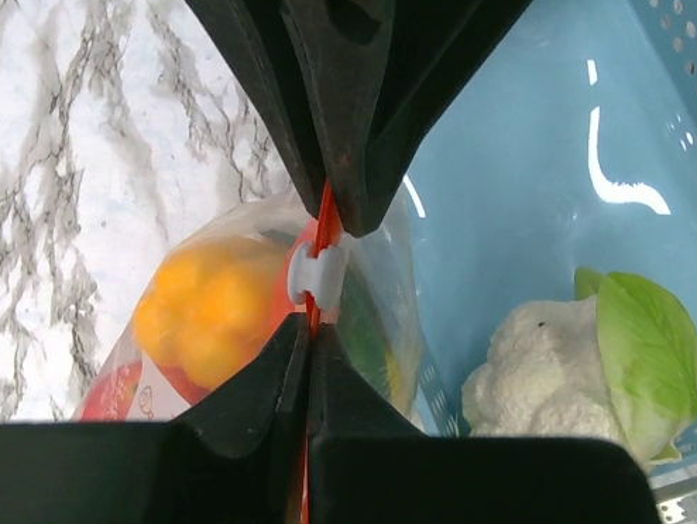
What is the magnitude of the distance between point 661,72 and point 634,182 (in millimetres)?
66

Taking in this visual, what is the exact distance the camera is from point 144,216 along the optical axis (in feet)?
1.282

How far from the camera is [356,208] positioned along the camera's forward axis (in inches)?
5.14

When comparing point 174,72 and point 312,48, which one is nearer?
point 312,48

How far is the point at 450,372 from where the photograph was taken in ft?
1.089

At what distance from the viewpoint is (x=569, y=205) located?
0.330 meters

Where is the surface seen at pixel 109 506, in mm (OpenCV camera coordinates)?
(-14, 14, 31)

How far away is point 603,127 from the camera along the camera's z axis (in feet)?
1.083

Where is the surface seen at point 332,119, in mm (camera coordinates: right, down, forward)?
(-3, -26, 103)

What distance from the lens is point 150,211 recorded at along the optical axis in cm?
39.1

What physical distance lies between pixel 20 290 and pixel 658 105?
449 mm

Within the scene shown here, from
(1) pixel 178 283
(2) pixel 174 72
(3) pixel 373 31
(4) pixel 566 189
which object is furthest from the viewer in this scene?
(2) pixel 174 72

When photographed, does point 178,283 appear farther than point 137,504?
Yes

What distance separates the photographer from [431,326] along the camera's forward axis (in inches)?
13.30

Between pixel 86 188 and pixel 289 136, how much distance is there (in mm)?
342

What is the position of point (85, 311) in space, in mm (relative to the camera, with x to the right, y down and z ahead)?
(-191, 36, 393)

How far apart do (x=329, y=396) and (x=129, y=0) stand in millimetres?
422

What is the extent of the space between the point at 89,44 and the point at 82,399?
0.266 meters

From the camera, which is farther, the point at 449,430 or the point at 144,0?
the point at 144,0

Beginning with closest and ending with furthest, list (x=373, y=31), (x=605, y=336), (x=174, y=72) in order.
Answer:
(x=373, y=31) < (x=605, y=336) < (x=174, y=72)

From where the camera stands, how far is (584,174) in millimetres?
330

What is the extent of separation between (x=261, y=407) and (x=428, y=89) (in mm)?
82

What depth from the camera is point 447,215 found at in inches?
13.50
